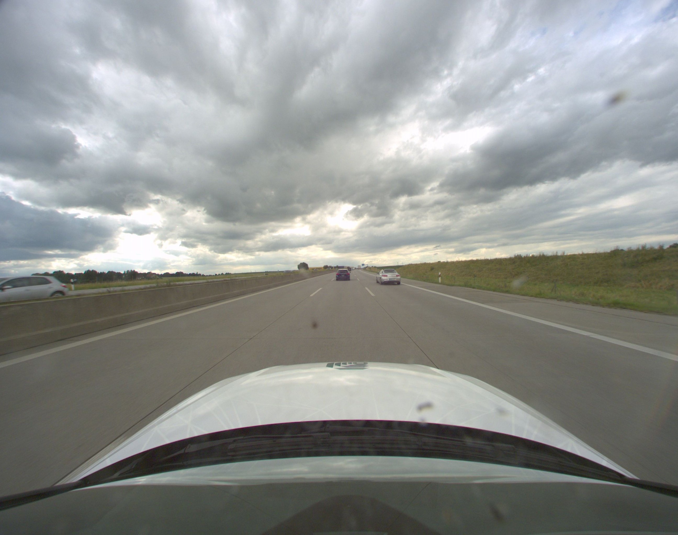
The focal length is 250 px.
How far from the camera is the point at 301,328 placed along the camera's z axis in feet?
21.5

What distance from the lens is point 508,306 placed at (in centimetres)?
948

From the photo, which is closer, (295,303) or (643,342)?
(643,342)

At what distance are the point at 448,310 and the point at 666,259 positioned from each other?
111 feet

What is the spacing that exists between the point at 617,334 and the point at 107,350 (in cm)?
1058

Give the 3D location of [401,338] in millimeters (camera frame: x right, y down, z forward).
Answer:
(1253, 1549, 5460)

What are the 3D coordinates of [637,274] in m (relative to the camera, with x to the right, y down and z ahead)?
(29.18, 0.83, 25.17)

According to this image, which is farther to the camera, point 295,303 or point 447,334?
point 295,303

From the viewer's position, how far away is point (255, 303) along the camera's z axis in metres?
11.5

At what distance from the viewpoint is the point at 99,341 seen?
5577 millimetres

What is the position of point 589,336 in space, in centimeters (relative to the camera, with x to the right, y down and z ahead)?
(516, 146, 532)

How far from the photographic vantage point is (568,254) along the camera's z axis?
3971cm

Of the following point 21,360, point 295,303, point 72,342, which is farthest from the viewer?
point 295,303

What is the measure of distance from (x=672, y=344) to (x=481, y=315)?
3.64 m

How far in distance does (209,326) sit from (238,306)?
363 cm

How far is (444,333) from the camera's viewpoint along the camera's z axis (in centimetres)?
581

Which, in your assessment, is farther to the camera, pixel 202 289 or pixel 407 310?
pixel 202 289

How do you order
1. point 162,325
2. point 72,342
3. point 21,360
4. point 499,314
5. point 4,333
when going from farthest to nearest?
1. point 499,314
2. point 162,325
3. point 72,342
4. point 4,333
5. point 21,360

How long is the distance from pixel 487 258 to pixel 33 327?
2695 inches

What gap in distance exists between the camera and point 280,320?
303 inches

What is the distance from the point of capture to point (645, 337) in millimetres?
5280

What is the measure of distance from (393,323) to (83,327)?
7747mm

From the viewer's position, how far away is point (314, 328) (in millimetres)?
6410
